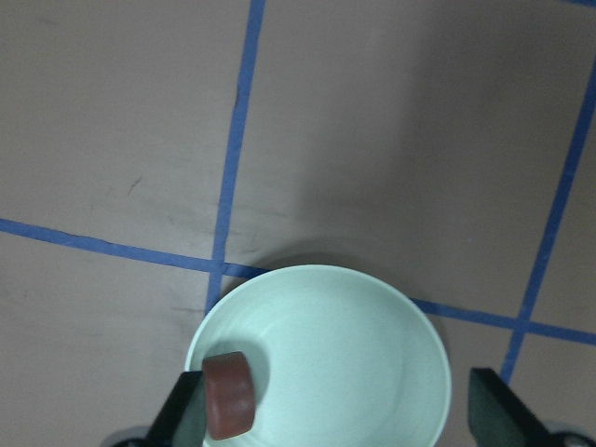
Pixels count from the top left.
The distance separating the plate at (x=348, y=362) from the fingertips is 18.8 centimeters.
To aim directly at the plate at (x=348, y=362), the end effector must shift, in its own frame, down.
